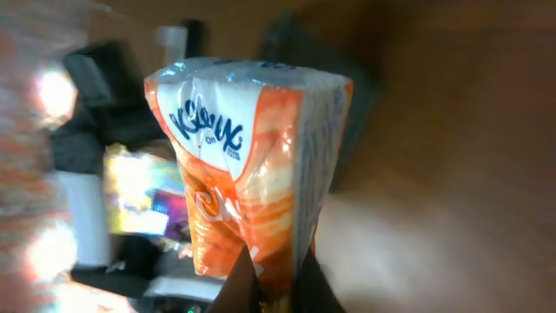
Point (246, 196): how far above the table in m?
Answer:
Roughly 0.369 meters
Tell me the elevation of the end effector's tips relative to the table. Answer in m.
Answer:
Roughly 0.348 meters
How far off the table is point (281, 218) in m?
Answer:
Roughly 0.360 meters
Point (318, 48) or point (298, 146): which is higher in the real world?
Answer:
Point (298, 146)
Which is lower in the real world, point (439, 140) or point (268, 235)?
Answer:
Point (439, 140)
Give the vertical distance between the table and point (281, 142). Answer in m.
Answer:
Roughly 0.367 meters
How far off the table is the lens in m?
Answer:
Roughly 0.387 meters
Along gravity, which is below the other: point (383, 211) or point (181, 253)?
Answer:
Point (383, 211)
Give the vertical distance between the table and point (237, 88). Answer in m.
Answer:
Roughly 0.380 meters
